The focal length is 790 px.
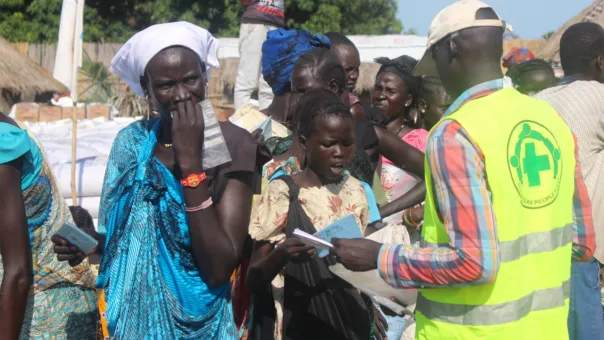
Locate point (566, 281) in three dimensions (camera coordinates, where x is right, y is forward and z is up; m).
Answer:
(0.86, 2.59, -0.36)

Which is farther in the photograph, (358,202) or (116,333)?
(358,202)

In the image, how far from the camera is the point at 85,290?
3248 millimetres

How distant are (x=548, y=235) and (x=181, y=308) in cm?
125

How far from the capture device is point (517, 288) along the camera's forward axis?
2.35 metres

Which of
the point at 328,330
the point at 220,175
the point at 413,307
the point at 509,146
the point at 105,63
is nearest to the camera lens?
the point at 509,146

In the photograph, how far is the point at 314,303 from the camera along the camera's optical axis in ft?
11.0

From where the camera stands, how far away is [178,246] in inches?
109

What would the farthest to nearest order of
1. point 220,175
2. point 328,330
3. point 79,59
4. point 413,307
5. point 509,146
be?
point 79,59
point 413,307
point 328,330
point 220,175
point 509,146

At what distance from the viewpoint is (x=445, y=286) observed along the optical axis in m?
2.33

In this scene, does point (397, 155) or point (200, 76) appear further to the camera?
point (397, 155)

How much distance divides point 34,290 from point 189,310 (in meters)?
0.69

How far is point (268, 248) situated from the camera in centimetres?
330

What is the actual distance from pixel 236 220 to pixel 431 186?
2.39 feet

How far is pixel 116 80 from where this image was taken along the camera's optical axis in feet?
66.2

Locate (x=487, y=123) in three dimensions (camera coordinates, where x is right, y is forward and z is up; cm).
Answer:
(54, 229, 13)

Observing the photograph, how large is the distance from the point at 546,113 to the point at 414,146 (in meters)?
2.51

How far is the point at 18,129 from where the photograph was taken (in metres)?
2.83

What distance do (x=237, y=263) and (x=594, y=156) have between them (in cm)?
272

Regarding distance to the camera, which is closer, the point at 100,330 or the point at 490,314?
the point at 490,314

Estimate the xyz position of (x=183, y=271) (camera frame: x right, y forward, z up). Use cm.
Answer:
(-41, 278, -35)

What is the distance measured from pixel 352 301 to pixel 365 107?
6.16ft

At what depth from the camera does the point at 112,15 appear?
2830 centimetres
